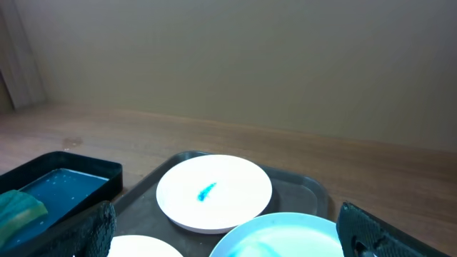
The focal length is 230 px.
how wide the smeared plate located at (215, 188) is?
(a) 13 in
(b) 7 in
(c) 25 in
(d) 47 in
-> b
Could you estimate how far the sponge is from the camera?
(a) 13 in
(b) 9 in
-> a
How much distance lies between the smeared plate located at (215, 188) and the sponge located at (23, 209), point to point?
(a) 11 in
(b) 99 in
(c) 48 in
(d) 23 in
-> a
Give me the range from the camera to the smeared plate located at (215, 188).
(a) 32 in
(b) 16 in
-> b
